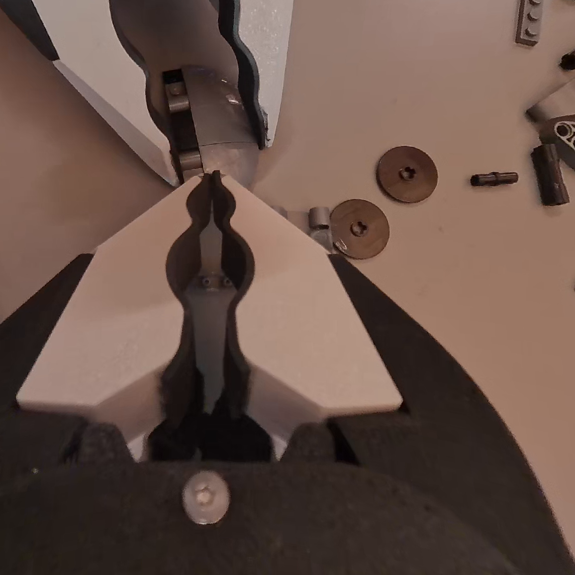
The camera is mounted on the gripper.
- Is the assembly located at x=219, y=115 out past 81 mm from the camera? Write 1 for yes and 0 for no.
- 1
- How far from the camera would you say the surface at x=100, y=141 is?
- Around 15.0 cm.
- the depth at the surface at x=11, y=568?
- Maybe 4.5 cm.
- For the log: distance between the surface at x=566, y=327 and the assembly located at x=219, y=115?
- Roughly 15.5 cm in a straight line.
